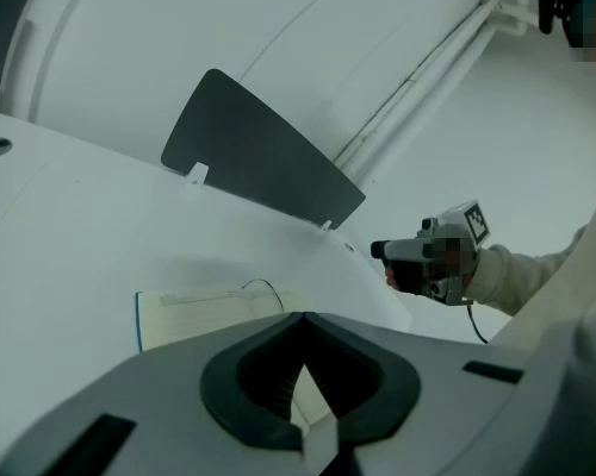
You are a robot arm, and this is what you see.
Along the camera's viewing axis, the spot at 275,141 is 0.433 m out.
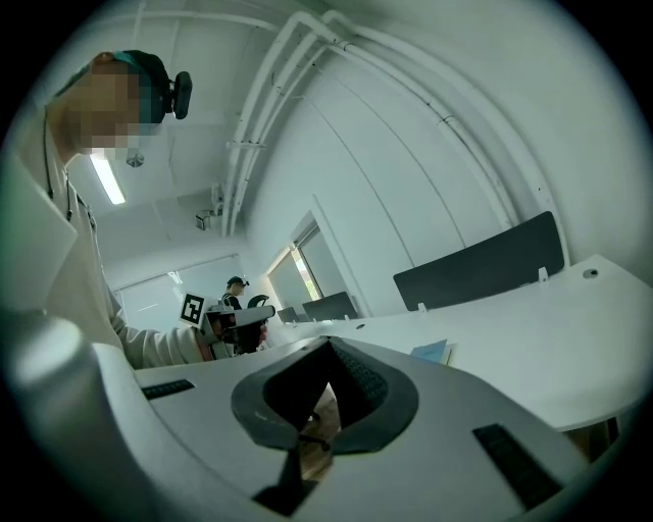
Along the camera's viewing axis, the spot at 216,228 is 2.715 m out.
